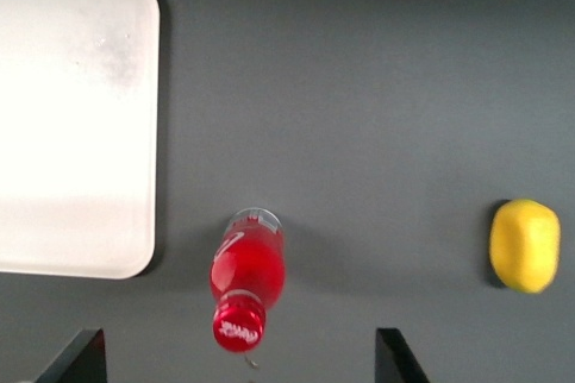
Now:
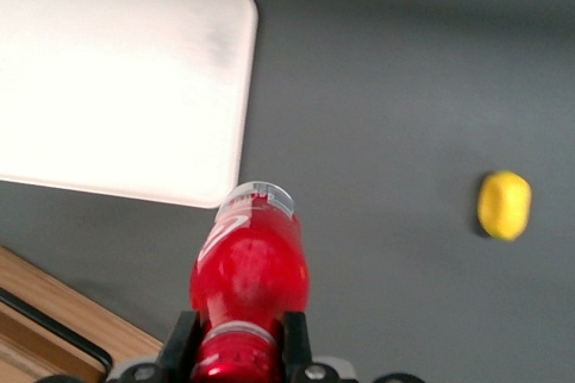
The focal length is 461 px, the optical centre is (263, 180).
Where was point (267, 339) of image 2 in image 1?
moved
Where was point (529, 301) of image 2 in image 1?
[568, 368]
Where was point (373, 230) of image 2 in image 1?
[349, 290]
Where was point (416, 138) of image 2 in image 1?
[396, 162]
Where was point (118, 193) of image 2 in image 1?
out of view
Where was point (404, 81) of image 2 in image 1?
[373, 86]
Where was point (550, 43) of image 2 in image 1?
[567, 19]
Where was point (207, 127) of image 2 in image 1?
[111, 169]
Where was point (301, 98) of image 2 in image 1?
[235, 119]
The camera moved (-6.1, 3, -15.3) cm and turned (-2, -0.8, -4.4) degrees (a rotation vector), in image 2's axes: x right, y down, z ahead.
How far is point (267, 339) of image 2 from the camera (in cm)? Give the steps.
In image 1: it moved, so can't triangulate
Depth: about 13.5 cm
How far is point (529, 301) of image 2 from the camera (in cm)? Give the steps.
In image 1: (568, 368)
Lens distortion: small
Without the rotation = (568, 368) rotated by (2, 0.8, 4.4) degrees = (558, 374)
Parallax in y = 374 - 301 = 73 px
Pixels from centre = 374 - 180 = 194 px
Depth = (focal length * move down - pixels from centre * move ahead) / parallax = (461 * 3 - 194 * (-15.3)) / 73 = (1383 - (-2968.2)) / 73 = 4351.2 / 73 = 59.6 cm
